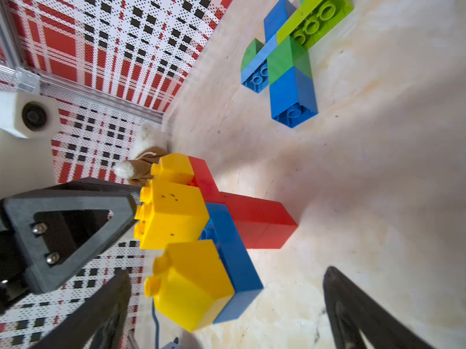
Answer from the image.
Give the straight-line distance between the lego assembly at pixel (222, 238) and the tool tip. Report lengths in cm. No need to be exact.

3

